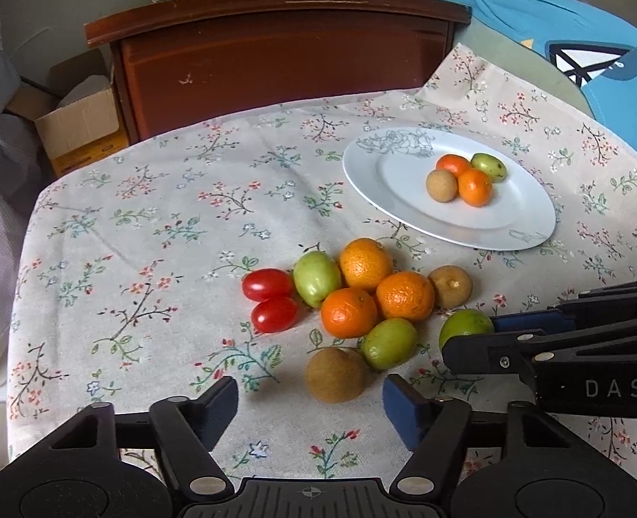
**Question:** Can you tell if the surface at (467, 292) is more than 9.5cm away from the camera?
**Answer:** Yes.

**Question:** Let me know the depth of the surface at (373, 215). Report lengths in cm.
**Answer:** 28.0cm.

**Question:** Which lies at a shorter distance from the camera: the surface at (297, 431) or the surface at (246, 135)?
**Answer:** The surface at (297, 431).

